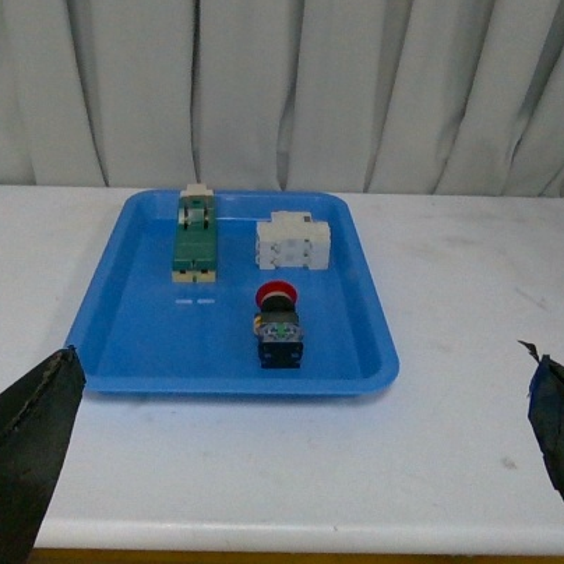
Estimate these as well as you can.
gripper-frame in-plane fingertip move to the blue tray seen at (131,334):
left 4.4 in; down 9.9 in
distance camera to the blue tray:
19.5 in
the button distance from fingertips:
14.3 in
